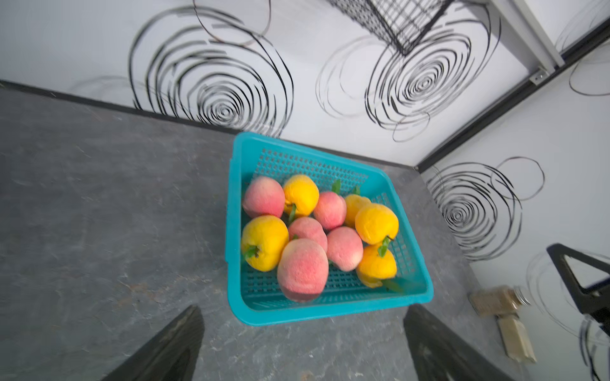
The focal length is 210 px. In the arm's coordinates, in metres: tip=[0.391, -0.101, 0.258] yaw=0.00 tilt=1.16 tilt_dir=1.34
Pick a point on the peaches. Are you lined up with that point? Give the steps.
Peaches: at (302, 269)
Spot straight below the gripper: (209, 344)
Gap right in the picture ≈ 0.082 m
Gap up in the picture ≈ 0.074 m
Picture right, in the arm's axes = (cos(yaw), sin(yaw)) = (cos(0.00), sin(0.00)) = (1.000, 0.000)
Picture up, in the arm's axes = (-sin(yaw), cos(yaw)) = (0.000, 1.000)
Move = gap right × picture right + gap up × picture up = 0.082 × (1.000, 0.000) + 0.074 × (0.000, 1.000) = (0.082, 0.074) m
Target = tip + move = (0.391, -0.101) + (0.082, 0.074) = (0.473, -0.027) m
Length of the move = √(0.082² + 0.074²) = 0.110 m
Lined up (within 0.02 m)? 0.110 ≥ 0.02, so no
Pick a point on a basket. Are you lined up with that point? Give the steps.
Basket: at (235, 197)
Spot straight below the gripper: (209, 344)
Gap right in the picture ≈ -0.020 m, ignoring height (the point only appears right of the landing spot because of the viewpoint)
Gap up in the picture ≈ 0.145 m
Picture right, in the arm's axes = (cos(yaw), sin(yaw)) = (cos(0.00), sin(0.00)) = (1.000, 0.000)
Picture up, in the arm's axes = (-sin(yaw), cos(yaw)) = (0.000, 1.000)
Move = gap right × picture right + gap up × picture up = -0.020 × (1.000, 0.000) + 0.145 × (0.000, 1.000) = (-0.020, 0.145) m
Target = tip + move = (0.391, -0.101) + (-0.020, 0.145) = (0.371, 0.044) m
Length of the move = √((-0.020)² + 0.145²) = 0.146 m
Lined up (within 0.02 m)? 0.146 ≥ 0.02, so no
